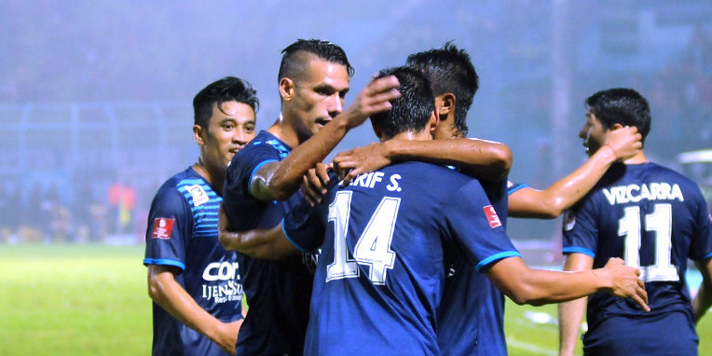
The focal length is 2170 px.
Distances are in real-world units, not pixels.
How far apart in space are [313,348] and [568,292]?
33.3 inches

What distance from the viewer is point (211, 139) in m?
11.0

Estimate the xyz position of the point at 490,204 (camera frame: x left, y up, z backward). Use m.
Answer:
(-0.43, -0.09, -6.96)

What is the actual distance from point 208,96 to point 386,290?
465cm

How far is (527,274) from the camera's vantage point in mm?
6779

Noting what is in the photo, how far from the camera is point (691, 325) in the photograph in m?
9.69

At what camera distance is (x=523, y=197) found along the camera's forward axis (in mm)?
8967

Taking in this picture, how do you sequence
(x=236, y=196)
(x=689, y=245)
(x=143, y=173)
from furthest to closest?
(x=143, y=173)
(x=689, y=245)
(x=236, y=196)

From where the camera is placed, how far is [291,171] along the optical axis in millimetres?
7227

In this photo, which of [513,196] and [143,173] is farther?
[143,173]

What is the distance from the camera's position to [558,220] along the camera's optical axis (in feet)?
213

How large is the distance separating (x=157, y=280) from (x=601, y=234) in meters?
2.01

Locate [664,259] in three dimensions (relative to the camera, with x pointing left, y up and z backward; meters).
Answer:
(-1.36, -0.36, -9.55)

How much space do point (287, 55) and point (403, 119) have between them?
1.93 metres

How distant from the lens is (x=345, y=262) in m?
6.76

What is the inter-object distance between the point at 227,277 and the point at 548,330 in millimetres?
21726

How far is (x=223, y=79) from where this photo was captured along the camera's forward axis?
1146 centimetres

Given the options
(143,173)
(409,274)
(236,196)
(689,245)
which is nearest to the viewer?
(409,274)

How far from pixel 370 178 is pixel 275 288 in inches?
48.8

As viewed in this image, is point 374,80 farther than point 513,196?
No

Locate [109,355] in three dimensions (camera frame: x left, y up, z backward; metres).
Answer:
(3.09, -2.23, -27.22)

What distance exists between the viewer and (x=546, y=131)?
73305 millimetres

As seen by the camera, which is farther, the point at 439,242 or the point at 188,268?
the point at 188,268
